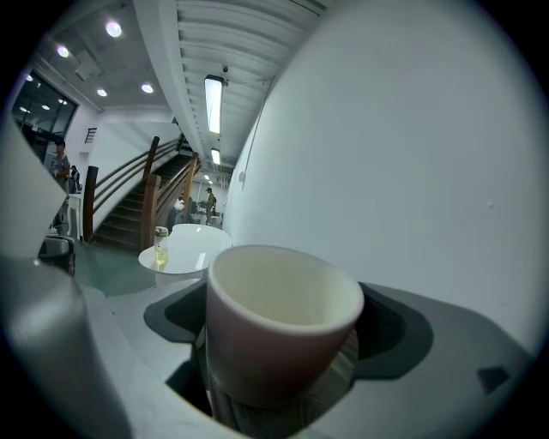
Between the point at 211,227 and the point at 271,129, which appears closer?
the point at 271,129

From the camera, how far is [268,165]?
535 millimetres

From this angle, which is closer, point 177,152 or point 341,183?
point 341,183

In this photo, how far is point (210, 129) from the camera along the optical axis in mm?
1724

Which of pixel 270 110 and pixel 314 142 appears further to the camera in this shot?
pixel 270 110

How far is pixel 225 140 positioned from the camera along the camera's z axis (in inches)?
110.30

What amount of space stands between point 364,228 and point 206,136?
3782 mm

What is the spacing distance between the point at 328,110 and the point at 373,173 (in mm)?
195

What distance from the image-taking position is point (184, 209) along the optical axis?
10.018ft

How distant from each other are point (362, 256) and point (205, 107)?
2.776m

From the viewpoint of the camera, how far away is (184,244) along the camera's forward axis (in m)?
0.792

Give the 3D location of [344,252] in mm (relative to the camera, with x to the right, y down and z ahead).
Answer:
(91, 45, 159)

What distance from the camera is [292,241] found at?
27.9 cm

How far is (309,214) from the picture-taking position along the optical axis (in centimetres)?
24.2

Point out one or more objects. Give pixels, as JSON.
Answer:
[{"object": "pale pinkish ceramic cup", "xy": [279, 342]}, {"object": "grey wood-grain board", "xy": [321, 399]}]

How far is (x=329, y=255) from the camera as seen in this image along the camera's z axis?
0.594ft

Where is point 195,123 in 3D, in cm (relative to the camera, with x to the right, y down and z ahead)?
(-171.2, -199.6, 204.7)

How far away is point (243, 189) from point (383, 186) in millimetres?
1044
